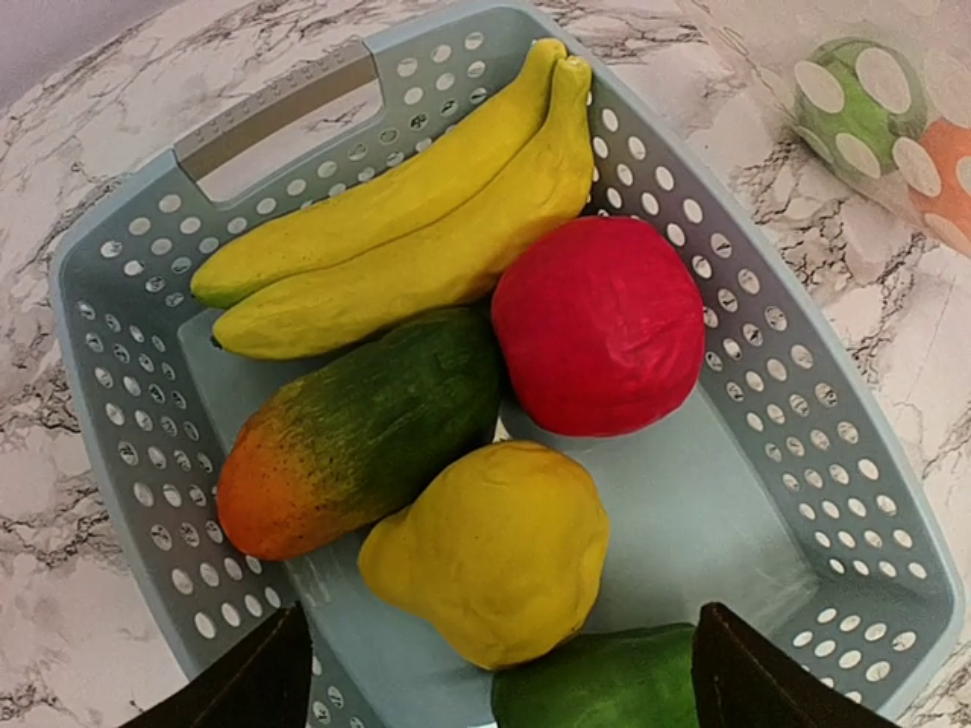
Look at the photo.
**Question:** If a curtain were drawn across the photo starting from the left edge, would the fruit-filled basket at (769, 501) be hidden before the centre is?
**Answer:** no

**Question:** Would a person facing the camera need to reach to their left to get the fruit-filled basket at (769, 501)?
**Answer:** yes

